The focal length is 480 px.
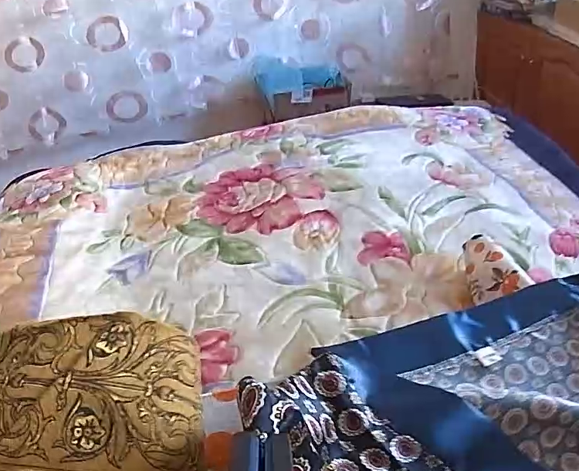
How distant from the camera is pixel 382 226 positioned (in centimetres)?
89.0

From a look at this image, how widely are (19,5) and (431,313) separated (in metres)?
1.725

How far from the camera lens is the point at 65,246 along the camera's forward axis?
0.831 meters

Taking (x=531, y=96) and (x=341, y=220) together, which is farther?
(x=531, y=96)

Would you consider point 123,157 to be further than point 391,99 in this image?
No

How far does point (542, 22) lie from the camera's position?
1609 millimetres

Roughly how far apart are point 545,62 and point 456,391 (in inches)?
72.91

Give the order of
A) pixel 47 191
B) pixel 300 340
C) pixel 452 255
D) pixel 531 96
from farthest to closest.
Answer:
pixel 531 96 → pixel 47 191 → pixel 452 255 → pixel 300 340

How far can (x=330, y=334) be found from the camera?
26.02 inches

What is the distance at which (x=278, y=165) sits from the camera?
1103 millimetres

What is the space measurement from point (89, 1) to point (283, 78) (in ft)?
2.673

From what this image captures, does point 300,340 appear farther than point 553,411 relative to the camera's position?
Yes

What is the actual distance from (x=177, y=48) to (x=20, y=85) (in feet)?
2.060

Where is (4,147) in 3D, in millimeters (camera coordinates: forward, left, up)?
(1662, 1138, 410)

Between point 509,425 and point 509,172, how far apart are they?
1.000 m

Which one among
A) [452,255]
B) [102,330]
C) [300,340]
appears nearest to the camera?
[102,330]

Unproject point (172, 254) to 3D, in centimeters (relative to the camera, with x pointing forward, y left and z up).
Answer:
(84.7, 21.2, -3.1)

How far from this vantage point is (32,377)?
0.582 ft

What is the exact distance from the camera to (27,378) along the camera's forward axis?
0.582 ft

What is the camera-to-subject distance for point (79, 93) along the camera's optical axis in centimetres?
167.9

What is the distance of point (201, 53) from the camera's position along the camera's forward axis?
1.774 meters

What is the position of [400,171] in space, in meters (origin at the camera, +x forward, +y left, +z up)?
(1.071, -0.254, 0.154)

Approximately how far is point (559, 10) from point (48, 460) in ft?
6.753
